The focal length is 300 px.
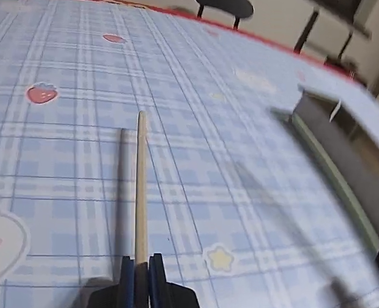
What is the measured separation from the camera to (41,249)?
0.403ft

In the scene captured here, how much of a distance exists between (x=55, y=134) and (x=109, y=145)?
0.123ft

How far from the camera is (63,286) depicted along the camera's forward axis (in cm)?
11.4

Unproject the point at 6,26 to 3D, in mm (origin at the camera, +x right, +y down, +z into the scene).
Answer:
(-212, -164, 287)

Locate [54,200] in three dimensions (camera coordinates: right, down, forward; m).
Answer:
(-0.072, 0.024, 0.145)

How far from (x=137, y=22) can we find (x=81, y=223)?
1.185 ft

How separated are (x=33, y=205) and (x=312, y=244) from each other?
187 mm

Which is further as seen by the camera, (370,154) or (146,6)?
(146,6)

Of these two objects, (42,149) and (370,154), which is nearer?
(42,149)

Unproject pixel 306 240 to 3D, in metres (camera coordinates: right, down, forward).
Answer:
(0.087, 0.059, 0.198)

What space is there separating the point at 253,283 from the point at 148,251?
0.06 m

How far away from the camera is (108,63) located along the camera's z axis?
282 millimetres

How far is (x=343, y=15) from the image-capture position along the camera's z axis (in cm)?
147.9

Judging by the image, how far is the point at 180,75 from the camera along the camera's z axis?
31.5cm

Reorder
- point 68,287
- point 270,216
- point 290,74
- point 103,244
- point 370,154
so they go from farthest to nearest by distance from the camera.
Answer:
point 290,74 → point 370,154 → point 270,216 → point 103,244 → point 68,287

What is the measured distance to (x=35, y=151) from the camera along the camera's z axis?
6.54 inches

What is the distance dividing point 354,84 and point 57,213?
0.85 m

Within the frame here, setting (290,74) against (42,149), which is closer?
(42,149)

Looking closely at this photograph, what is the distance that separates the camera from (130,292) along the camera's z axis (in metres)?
0.09

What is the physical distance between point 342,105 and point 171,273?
33.1 cm

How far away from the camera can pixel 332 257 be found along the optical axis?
0.20 m

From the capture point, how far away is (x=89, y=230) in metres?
0.14

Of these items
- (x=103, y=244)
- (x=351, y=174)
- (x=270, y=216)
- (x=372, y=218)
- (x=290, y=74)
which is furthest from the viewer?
(x=290, y=74)
